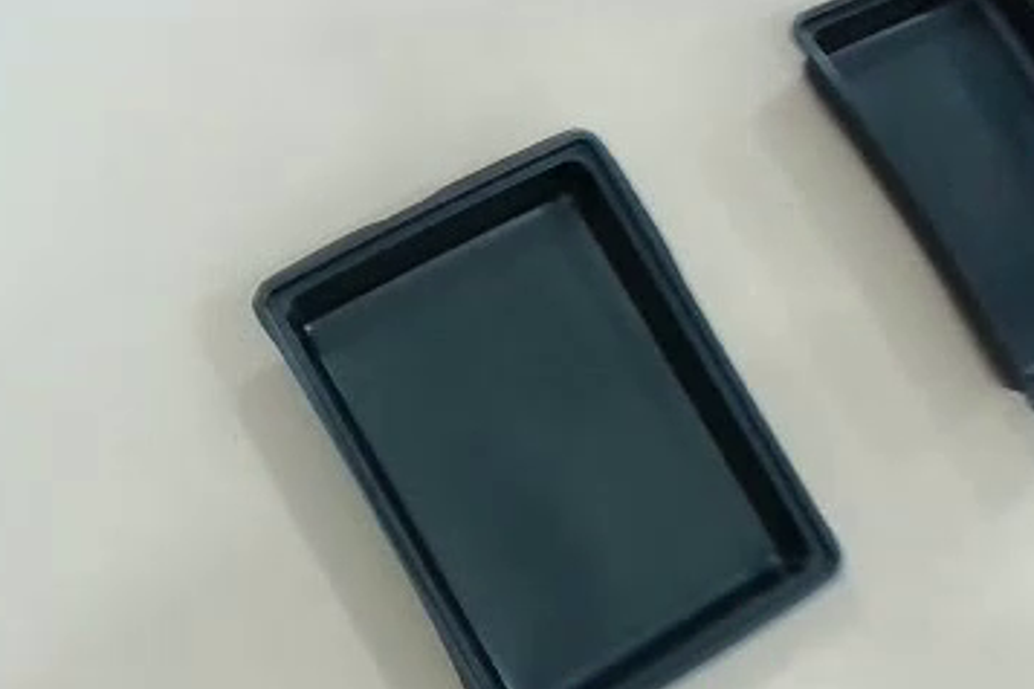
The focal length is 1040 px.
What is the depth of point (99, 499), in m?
0.357
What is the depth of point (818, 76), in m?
0.388
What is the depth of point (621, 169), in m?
0.395
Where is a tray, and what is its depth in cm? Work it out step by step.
Location: (577, 482)
Opposite edges: (423, 207), (681, 673)
Apparent size = √((681 − 423)² + (673 − 207)²) = 533 px
Actual size ≈ 18.6 cm
Depth = focal length × actual size / apparent size = 1040 × 18.6 / 533 = 36.3 cm
